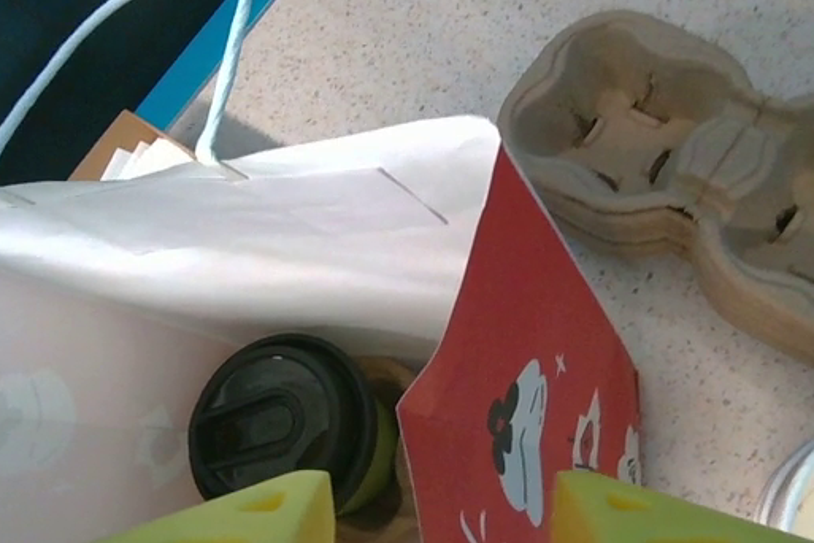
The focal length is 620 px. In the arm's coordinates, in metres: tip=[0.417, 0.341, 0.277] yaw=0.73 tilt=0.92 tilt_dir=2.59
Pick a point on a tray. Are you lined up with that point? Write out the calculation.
Tray: pixel (732, 184)
Where the gripper would land, going straight down: (474, 505)
Gap right in the image ~ 0.072 m
Gap up in the image ~ 0.133 m
Image right, in the arm's axes = (cos(yaw), sin(yaw)) = (cos(0.73), sin(0.73)) = (0.745, 0.667)
Image up, in the arm's axes = (-sin(yaw), cos(yaw)) = (-0.667, 0.745)
Move = gap right * image right + gap up * image up = 0.072 * (0.745, 0.667) + 0.133 * (-0.667, 0.745) = (-0.035, 0.147) m
Target = tip + move = (0.417, 0.341) + (-0.035, 0.147) = (0.382, 0.488) m
Distance to move = sqrt((-0.035)**2 + 0.147**2) = 0.151 m
Lined up (within 0.02 m)? 0.151 >= 0.02, so no
